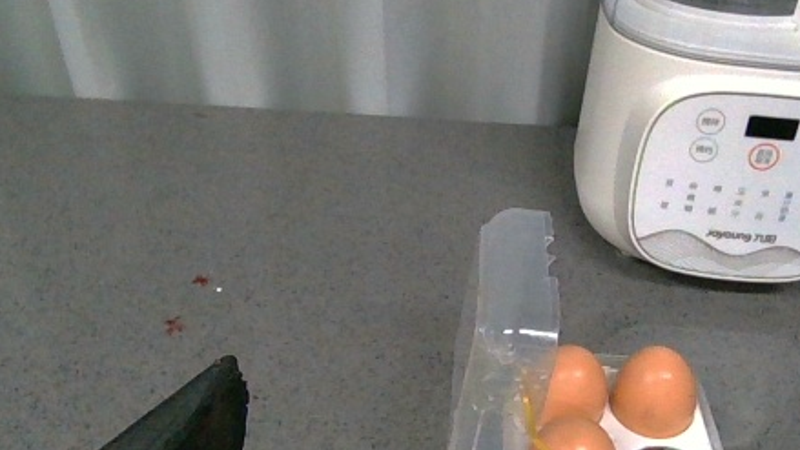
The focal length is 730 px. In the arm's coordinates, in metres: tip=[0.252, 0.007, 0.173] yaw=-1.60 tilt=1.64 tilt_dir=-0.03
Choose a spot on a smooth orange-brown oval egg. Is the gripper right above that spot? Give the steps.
Smooth orange-brown oval egg: pixel (576, 392)
Where the gripper would land: below the picture
Offset right in the picture ≈ 0.043 m
Offset up in the picture ≈ 0.196 m
Picture right, in the arm's axes = (cos(yaw), sin(yaw)) = (cos(-1.60), sin(-1.60)) = (-0.029, -1.000)
Picture up, in the arm's axes = (-sin(yaw), cos(yaw)) = (1.000, -0.029)
Move = offset right × picture right + offset up × picture up = 0.043 × (-0.029, -1.000) + 0.196 × (1.000, -0.029) = (0.195, -0.049) m
New position = tip + move = (0.252, 0.007) + (0.195, -0.049) = (0.447, -0.042) m
Distance to move = √(0.195² + (-0.049)²) = 0.201 m
Lined up (within 0.02 m)? 0.201 ≥ 0.02, so no
